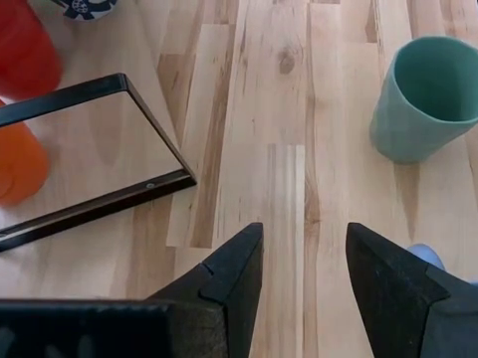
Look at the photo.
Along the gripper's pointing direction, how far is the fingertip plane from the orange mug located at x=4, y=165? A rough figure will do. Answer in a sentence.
Ignoring sideways offset, the orange mug located at x=4, y=165 is ahead of the fingertips along the gripper's axis by 5 inches.
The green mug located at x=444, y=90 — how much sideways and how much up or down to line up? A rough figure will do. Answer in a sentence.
To aim the arm at the green mug located at x=444, y=90, jog it 6 inches to the right and 1 inch up.
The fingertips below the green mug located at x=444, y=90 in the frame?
Yes.
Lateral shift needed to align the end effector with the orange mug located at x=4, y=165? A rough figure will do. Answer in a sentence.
The sideways correction needed to align the end effector with the orange mug located at x=4, y=165 is 8 inches to the left.
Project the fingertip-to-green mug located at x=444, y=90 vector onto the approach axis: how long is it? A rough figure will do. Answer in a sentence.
The approach depth from the fingertips to the green mug located at x=444, y=90 is about 9 inches.
